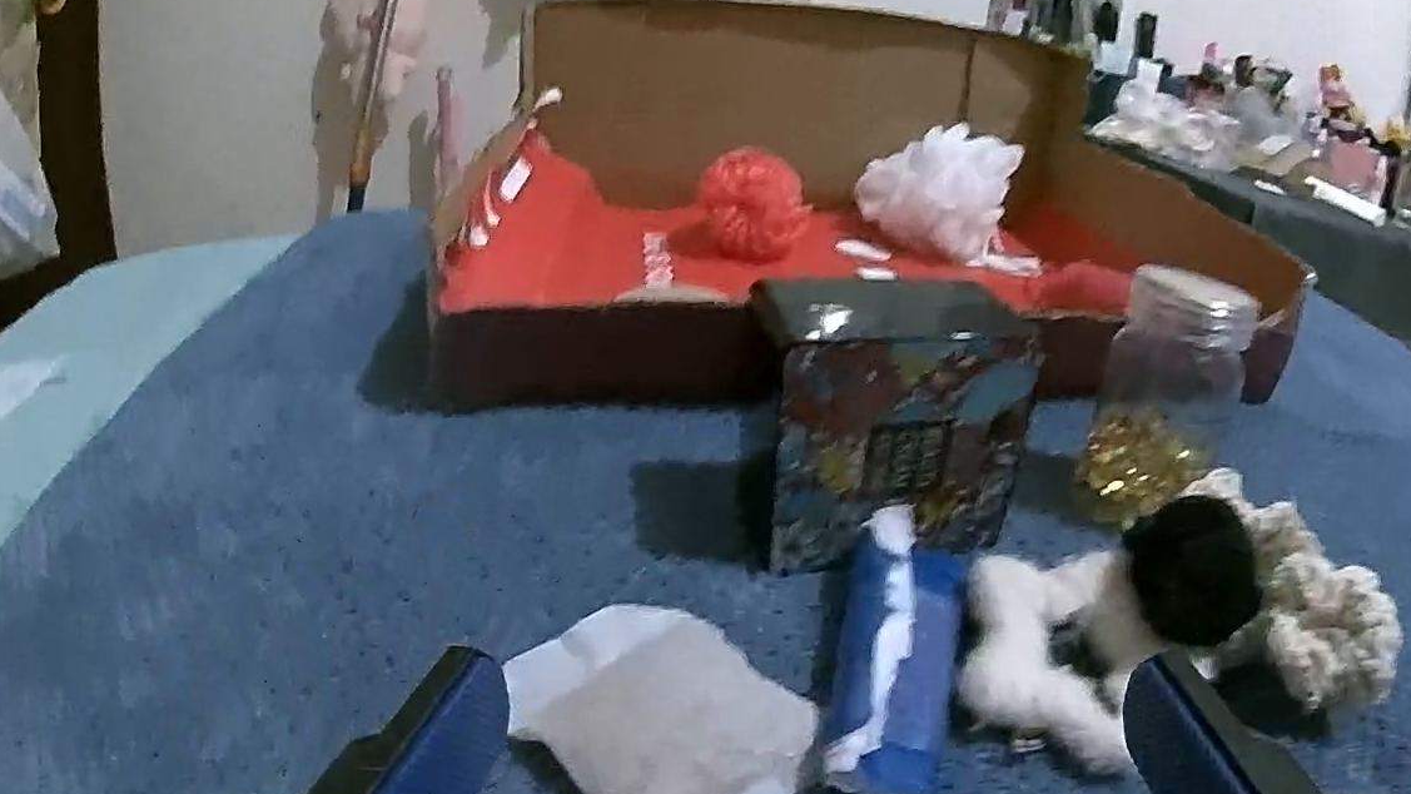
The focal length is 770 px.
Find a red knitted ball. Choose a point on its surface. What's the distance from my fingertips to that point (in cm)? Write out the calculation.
Where the fingertips would meet: pixel (809, 641), depth ~ 13.1 cm
Red knitted ball: pixel (751, 192), depth ~ 37.6 cm
Ahead = object depth - fingertip depth = 37.6 - 13.1 = 24.5 cm
Right of the fingertips ~ -2.9 cm
Down from the fingertips ~ -15.9 cm
Total distance = sqrt(ahead**2 + right**2 + down**2) = sqrt(24.5**2 + (-2.9)**2 + (-15.9)**2) = 29.4 cm
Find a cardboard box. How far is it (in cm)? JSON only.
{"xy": [556, 316], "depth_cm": 23.1}
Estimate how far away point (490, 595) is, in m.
0.173
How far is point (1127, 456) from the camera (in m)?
0.220
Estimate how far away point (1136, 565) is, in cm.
17.2
